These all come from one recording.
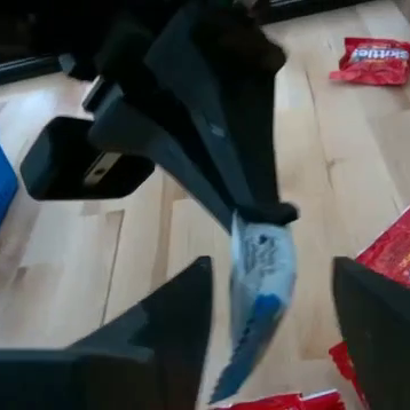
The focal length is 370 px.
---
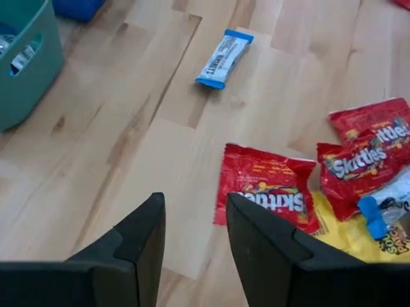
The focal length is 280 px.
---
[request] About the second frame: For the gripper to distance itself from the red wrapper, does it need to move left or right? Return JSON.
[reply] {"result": "left"}
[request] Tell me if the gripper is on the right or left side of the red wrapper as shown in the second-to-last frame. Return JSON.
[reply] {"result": "left"}
